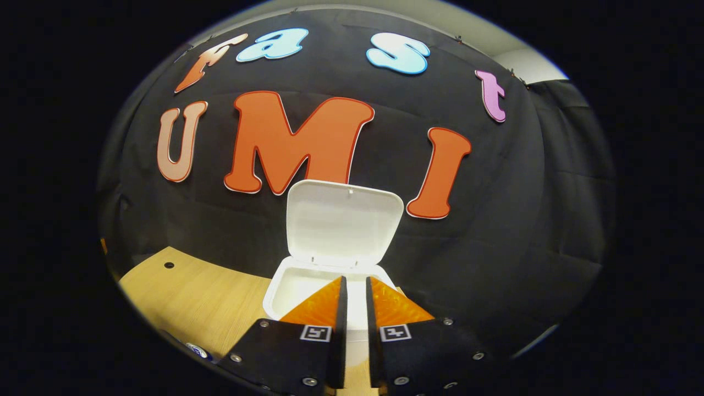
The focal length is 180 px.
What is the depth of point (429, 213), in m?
0.500
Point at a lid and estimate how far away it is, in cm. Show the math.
Position in the image: (343, 216)
Edge pixels: (286, 219), (394, 232)
Size in pixels = √((394 − 286)² + (232 − 219)²) = 109 px
Physical size ≈ 20.9 cm
Distance = focal length × physical size / size in pixels = 180 × 20.9 / 109 = 34.5 cm
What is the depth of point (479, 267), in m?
0.512
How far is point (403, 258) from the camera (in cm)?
54.6
